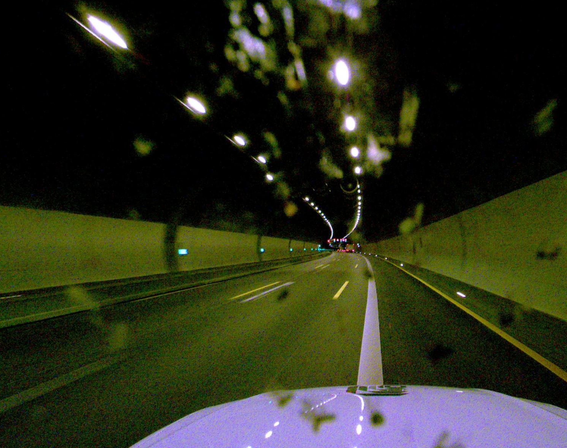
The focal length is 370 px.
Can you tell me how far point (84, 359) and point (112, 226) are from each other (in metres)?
15.5

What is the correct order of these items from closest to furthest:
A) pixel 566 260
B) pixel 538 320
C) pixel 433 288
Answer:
pixel 538 320 → pixel 566 260 → pixel 433 288

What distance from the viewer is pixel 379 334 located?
20.0ft

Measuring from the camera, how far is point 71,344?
7097mm

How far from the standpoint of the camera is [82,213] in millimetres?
18535

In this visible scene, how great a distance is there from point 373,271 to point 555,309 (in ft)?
53.0

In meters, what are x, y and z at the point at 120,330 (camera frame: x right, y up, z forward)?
(-3.01, -2.08, 8.04)

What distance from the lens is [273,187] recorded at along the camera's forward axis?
34.7m

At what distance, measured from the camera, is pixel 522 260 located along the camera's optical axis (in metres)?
8.71

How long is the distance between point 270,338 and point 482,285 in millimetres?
8860

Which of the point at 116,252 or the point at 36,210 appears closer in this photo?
the point at 36,210

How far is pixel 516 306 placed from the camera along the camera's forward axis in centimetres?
766

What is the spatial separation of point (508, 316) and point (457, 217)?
9.77 m

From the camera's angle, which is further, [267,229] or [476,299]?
[267,229]

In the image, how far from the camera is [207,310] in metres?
9.90

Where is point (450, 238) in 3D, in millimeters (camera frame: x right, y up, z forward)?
(8633, -704, 17460)

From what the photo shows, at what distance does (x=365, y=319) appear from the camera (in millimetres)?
7451

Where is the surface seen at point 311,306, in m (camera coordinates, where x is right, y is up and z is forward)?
(0.81, -2.13, 9.57)

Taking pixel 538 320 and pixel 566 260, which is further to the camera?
pixel 566 260

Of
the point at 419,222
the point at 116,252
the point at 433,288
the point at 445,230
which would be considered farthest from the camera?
the point at 419,222

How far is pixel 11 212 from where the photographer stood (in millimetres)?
15567

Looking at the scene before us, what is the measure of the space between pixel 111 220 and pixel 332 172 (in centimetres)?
1738

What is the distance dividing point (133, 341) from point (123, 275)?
14789 mm
